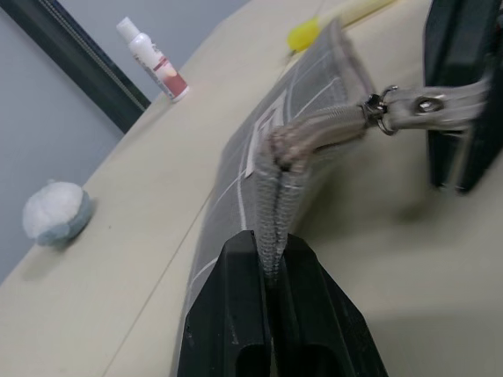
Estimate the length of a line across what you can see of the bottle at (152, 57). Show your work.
True size ≈ 3.7 cm
Endpoints: (142, 66), (160, 51)
Apparent size = sqrt((160 - 142)^2 + (66 - 51)^2) = 23 px
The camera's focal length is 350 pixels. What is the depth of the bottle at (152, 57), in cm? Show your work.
Depth = focal length * true size / apparent size = 350 * 3.7 / 23 = 56.3 cm
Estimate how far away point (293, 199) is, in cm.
7.2
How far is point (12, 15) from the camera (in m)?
0.79
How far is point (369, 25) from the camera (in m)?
0.29
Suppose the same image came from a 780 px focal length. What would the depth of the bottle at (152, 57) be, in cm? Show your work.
Depth = focal length * true size / apparent size = 780 * 3.7 / 23 = 125.5 cm
